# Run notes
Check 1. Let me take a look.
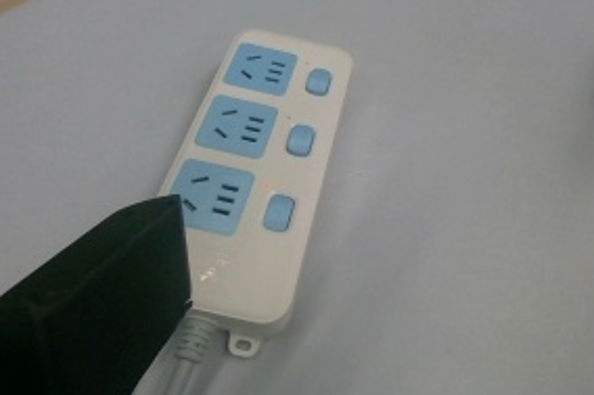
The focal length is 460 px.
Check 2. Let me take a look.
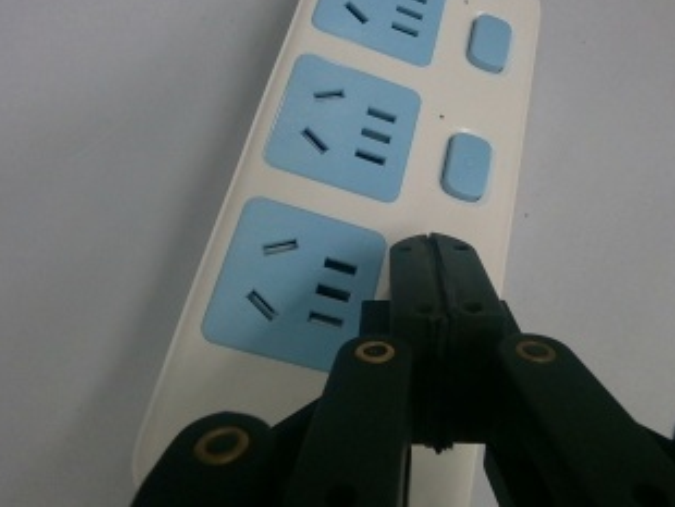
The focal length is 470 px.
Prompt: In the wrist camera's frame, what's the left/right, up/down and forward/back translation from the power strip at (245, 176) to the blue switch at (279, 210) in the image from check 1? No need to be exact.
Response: Right by 17mm; down by 15mm; back by 6mm

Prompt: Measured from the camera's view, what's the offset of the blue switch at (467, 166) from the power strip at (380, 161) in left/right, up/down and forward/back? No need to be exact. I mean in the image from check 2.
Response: Right by 23mm; down by 0mm; forward by 4mm

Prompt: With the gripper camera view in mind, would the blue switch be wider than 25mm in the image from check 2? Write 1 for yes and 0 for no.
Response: 0

